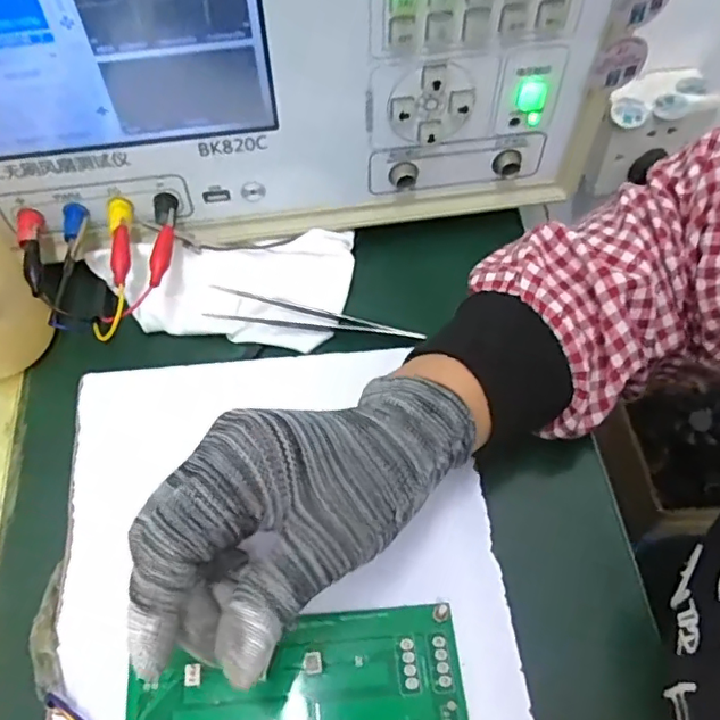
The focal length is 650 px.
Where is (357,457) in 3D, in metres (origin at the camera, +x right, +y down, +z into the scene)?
(-0.001, 0.036, 0.232)

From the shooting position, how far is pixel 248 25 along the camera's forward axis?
0.300m

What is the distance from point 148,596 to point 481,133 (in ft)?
0.944

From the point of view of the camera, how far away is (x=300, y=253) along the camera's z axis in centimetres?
38.1

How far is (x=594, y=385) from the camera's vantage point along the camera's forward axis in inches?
12.12

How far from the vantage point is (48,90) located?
309mm

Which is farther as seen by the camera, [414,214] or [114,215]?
[414,214]

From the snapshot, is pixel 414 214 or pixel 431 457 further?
pixel 414 214

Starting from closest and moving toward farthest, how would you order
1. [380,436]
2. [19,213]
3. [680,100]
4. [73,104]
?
[380,436] → [73,104] → [19,213] → [680,100]

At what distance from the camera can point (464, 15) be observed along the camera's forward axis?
1.029 ft

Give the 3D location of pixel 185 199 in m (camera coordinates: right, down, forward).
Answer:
(-0.099, -0.088, 0.370)

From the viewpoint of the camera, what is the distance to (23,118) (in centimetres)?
31.8

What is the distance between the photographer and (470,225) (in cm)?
40.5

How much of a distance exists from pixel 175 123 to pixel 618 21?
21.3 centimetres

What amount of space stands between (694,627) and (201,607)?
180 mm

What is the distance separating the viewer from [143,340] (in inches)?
14.48

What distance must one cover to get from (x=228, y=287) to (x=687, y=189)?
23.9 centimetres

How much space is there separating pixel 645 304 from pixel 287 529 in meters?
0.195

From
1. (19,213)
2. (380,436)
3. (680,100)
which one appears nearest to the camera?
(380,436)

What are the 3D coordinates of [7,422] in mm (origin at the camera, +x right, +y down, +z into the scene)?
(-188, 34, 337)

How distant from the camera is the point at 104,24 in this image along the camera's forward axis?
0.291 metres

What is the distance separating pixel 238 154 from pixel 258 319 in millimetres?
86
